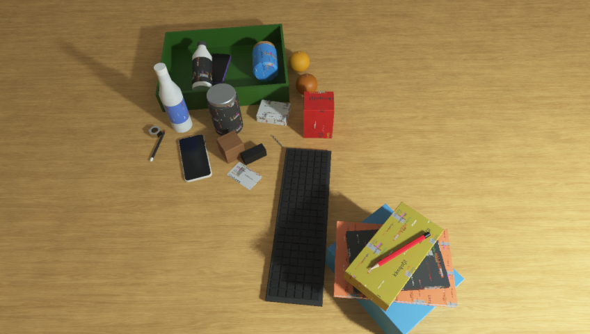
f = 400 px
### Camera-to-jar @ (264, 61) range?
1: 124.0 centimeters
2: 246.0 centimeters
1

### Quick one: the box @ (399, 266) nearer the lens than the block @ (253, 154)?
1: No
2: Yes
2

### Is the point at (232, 168) or the point at (424, 277) the nearer one?
1: the point at (424, 277)
2: the point at (232, 168)
1

### Depth of the bottle @ (202, 68) from the viewer?
1: 32.0 centimeters
2: 243.5 centimeters
3: 62.9 centimeters
4: 123.7 centimeters
4

